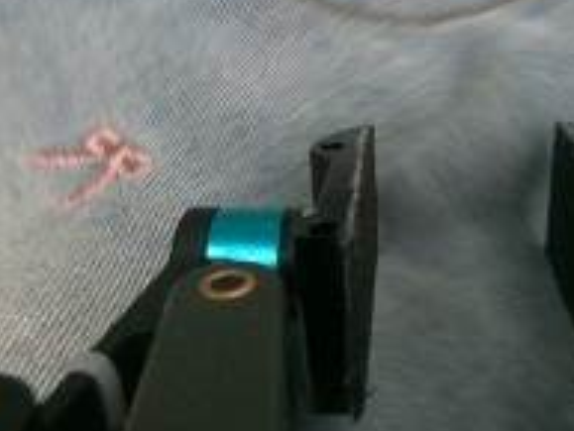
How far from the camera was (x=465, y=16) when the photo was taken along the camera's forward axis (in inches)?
4.86

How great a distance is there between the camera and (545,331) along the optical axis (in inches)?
3.88

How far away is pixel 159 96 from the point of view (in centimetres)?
12.3

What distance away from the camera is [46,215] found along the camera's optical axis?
0.387 ft

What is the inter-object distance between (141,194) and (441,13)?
0.216ft

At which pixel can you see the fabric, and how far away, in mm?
(7, 54), 130 mm

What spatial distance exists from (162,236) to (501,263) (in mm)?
57

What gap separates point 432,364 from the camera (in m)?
0.101

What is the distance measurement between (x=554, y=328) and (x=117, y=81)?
89 mm

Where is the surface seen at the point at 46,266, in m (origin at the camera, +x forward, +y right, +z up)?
(0.115, -0.038, -0.008)

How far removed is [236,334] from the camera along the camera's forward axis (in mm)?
67

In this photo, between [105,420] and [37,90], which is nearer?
[105,420]

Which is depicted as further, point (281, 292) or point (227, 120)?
point (227, 120)

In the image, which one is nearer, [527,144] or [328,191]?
[328,191]

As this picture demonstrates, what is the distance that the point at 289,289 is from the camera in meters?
0.085

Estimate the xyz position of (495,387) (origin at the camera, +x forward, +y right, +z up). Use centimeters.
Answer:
(9.7, 3.3, -2.7)

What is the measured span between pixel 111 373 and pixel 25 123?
6.6cm

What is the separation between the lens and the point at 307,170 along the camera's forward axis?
117mm
